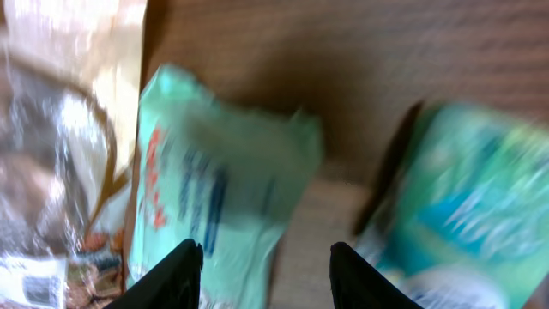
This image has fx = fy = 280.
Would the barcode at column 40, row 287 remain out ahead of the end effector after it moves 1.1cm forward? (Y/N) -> Y.
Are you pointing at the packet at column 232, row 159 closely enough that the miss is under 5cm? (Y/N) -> Y.
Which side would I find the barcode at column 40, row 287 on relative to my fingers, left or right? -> It's left for the barcode at column 40, row 287.
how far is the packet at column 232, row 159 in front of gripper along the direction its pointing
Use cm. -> Roughly 1.7cm.
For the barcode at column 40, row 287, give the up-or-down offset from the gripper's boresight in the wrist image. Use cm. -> Target offset 4.9cm down.
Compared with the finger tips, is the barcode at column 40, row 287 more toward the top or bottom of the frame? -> The barcode at column 40, row 287 is nearer the bottom of the frame than the finger tips.
